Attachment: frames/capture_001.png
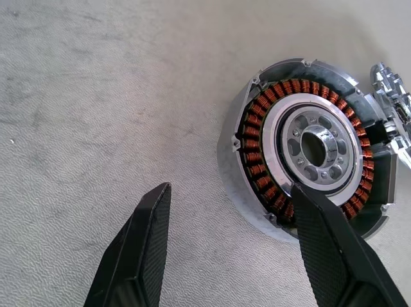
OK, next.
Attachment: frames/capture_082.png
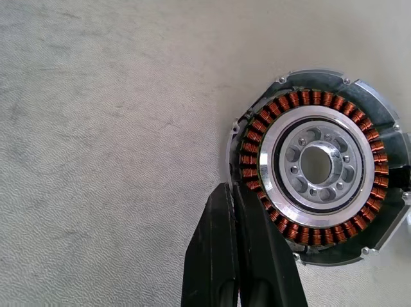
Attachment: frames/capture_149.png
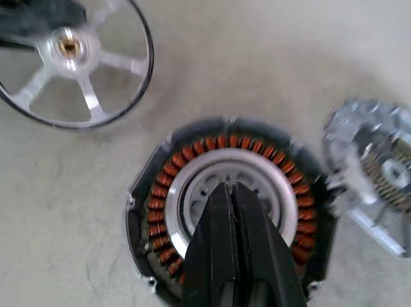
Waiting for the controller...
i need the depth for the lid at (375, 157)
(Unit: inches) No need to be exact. 5 in
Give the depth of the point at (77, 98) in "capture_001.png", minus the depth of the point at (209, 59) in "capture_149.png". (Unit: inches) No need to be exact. -3 in
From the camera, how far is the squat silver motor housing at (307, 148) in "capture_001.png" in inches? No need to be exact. 5 in
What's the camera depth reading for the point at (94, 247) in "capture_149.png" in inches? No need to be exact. 5 in
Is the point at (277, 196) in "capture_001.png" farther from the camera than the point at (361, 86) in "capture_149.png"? no
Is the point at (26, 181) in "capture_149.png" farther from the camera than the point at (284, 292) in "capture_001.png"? yes
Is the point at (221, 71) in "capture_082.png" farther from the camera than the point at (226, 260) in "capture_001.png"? yes
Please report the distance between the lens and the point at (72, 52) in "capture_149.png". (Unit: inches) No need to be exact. 5 in
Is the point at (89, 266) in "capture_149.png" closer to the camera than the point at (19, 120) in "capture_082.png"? no
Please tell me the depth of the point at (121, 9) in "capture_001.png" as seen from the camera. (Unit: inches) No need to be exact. 5 in
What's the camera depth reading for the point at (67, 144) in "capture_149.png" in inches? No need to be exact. 6 in
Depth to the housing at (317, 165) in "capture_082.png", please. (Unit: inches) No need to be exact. 5 in
